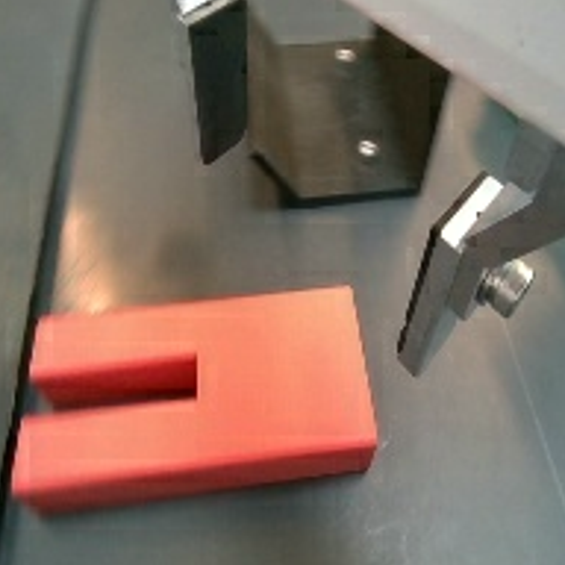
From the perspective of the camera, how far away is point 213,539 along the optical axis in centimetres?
19.4

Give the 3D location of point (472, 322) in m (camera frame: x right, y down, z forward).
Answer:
(0.102, 0.016, 0.248)

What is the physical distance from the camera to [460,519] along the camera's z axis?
19.9cm

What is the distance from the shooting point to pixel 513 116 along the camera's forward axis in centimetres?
32.8

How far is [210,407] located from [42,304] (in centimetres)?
11.7

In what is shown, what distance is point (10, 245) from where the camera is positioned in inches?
9.48

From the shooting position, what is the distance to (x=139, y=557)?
0.190 metres

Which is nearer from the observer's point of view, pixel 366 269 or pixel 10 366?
pixel 10 366

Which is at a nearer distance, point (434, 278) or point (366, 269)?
point (434, 278)

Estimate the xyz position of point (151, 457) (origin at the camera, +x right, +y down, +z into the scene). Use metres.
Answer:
(-0.054, 0.054, 0.186)

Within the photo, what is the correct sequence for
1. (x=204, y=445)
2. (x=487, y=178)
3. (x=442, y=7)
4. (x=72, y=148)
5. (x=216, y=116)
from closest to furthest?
1. (x=442, y=7)
2. (x=487, y=178)
3. (x=216, y=116)
4. (x=204, y=445)
5. (x=72, y=148)

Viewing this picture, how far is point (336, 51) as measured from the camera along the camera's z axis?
13.65 inches

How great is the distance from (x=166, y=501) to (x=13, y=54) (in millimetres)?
236

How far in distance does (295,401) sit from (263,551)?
0.050 meters

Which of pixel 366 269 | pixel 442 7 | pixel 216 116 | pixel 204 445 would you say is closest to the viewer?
pixel 442 7

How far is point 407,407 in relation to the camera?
0.224 m

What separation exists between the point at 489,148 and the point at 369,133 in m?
0.082

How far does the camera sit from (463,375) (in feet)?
0.763

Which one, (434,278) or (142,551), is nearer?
(434,278)

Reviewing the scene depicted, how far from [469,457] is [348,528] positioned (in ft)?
0.209

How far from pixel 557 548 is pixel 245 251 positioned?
0.617 ft

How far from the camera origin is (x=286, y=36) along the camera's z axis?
1.211ft

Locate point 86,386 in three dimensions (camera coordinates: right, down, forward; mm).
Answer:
(-92, 37, 212)
